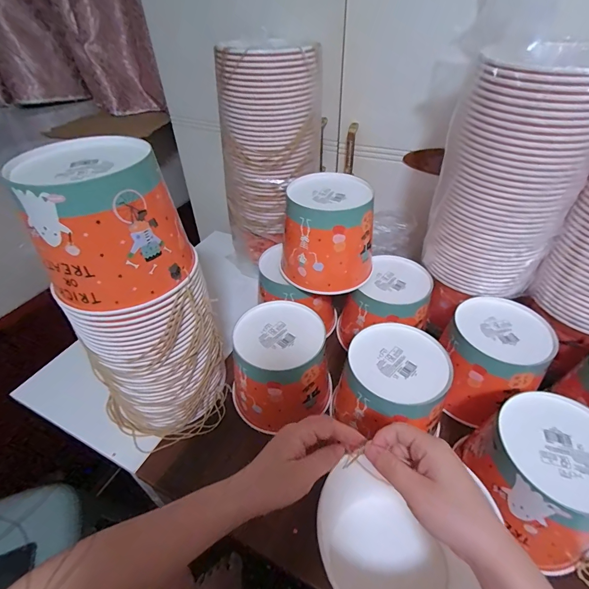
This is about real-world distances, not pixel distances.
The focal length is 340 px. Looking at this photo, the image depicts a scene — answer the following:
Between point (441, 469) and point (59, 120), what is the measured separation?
4.487 ft

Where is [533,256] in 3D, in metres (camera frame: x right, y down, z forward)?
(0.338, -0.053, 0.481)

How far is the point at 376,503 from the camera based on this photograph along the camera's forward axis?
0.42 metres

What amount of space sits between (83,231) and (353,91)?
53.9cm

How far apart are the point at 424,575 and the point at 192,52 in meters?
1.21

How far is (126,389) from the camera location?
0.45m

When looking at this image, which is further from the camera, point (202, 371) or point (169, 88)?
point (169, 88)

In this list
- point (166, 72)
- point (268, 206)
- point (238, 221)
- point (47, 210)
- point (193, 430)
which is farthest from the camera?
point (166, 72)

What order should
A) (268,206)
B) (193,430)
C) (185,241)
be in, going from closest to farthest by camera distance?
(185,241) → (193,430) → (268,206)

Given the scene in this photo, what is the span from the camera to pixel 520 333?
0.48 metres

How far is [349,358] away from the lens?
44.6cm

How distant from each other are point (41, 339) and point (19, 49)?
1.05 metres

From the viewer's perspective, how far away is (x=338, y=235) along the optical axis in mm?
478

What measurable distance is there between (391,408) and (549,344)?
0.24m

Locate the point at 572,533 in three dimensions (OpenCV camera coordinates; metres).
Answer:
(0.273, 0.234, 0.335)

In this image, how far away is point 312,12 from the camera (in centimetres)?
112.7

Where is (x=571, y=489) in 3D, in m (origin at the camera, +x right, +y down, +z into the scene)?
(0.271, 0.191, 0.333)

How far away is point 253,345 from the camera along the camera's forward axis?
1.554 ft

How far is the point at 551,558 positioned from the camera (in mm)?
365

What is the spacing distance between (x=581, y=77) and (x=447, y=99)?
0.813 feet

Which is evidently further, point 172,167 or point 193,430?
point 172,167

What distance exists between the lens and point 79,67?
3.591ft
